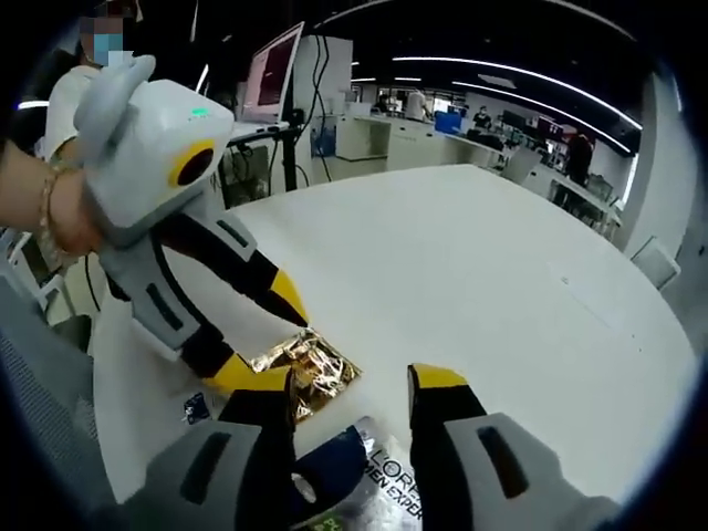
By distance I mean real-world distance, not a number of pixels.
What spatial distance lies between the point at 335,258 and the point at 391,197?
22.7 centimetres

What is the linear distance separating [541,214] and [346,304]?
62.5cm

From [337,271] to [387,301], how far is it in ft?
0.221

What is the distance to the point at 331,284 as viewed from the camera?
0.245 meters

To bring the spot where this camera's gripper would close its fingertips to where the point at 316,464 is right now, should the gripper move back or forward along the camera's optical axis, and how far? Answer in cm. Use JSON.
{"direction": "back", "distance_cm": 2.1}

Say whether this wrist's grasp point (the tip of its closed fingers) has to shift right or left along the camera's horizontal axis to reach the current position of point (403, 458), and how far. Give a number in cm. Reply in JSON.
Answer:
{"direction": "right", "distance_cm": 2.3}

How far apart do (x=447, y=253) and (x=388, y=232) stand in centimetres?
8.9

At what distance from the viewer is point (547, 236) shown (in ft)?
1.237

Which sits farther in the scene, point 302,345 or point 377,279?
point 377,279

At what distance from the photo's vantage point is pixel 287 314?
6.60 inches

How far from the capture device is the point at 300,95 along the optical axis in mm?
2957

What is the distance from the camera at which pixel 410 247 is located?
0.307m

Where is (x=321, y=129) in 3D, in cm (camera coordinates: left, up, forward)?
(47.3, 215.7, 323.8)

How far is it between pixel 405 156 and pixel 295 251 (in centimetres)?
263.3

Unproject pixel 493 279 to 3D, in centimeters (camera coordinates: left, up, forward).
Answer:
(-18.2, -1.7, 25.9)

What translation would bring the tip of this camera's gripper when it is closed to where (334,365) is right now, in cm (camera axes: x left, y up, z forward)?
(2.4, -2.1, 4.1)

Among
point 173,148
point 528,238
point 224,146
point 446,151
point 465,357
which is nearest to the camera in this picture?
point 173,148

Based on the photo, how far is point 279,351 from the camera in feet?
0.573

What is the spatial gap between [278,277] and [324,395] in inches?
3.62

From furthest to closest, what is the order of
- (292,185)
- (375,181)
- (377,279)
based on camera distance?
(292,185)
(375,181)
(377,279)

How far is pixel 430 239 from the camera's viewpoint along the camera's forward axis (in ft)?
1.070

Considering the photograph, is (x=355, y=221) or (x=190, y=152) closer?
(x=190, y=152)

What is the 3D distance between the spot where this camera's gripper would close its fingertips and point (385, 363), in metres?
0.054

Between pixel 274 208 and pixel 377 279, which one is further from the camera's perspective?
pixel 274 208

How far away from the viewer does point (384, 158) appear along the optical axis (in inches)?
136.78

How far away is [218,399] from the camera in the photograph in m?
0.136

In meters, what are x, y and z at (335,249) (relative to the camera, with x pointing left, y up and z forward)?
(0.020, 0.021, 0.295)
